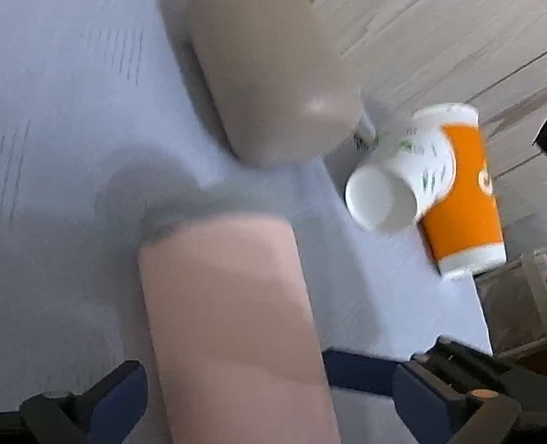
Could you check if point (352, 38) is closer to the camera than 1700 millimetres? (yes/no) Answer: yes
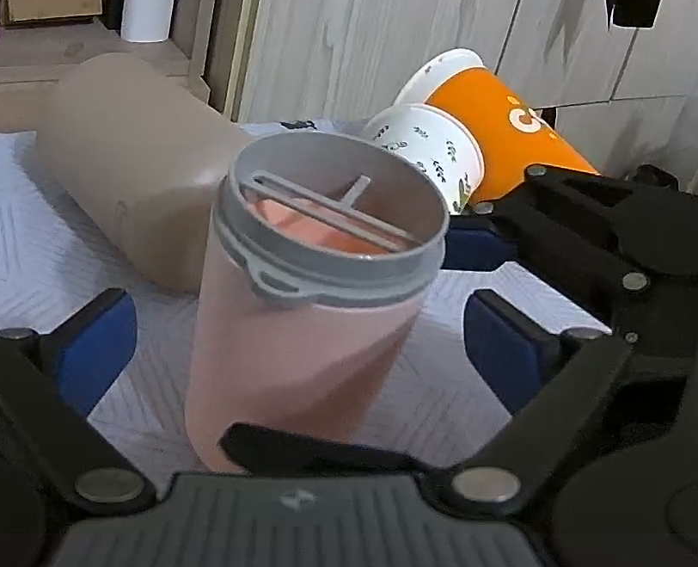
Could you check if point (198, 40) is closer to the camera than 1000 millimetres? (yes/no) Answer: yes
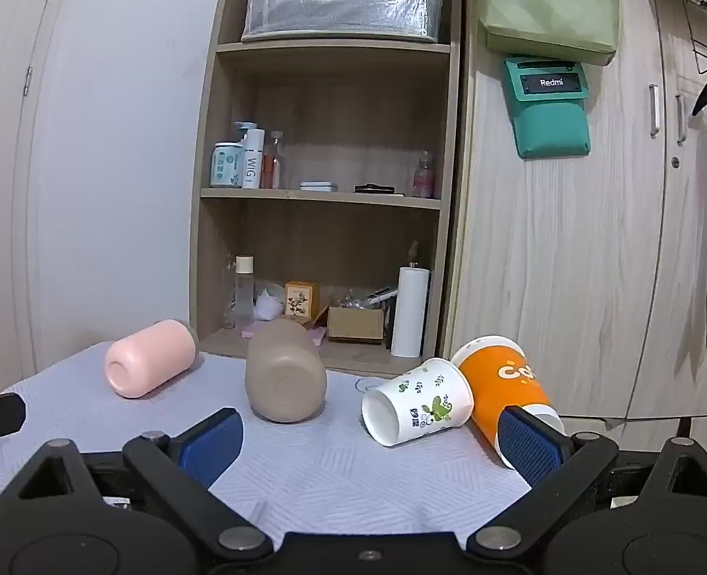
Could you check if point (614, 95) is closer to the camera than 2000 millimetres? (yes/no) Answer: yes
